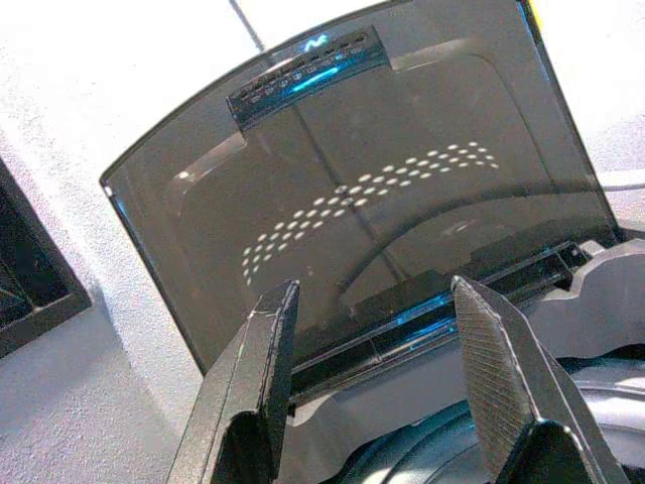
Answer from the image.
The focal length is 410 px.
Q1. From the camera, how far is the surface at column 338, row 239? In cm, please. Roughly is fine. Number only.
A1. 38

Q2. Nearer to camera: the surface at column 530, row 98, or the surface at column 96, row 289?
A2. surface at column 530, row 98

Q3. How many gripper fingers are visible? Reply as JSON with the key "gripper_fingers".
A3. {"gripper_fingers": 2}

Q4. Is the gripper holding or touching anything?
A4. No, nothing can be seen held between the gripper's fingers.

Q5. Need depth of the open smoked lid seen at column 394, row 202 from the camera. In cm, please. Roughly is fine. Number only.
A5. 38

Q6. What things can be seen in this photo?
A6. An open see-through dark lid on a grey machine, two gripper fingers, a pale wall and a dark framed panel at the left are in view.

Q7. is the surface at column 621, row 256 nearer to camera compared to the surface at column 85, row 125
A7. yes

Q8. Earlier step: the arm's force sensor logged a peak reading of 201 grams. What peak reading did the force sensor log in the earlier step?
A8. The force sensor logged a peak of 201 grams.

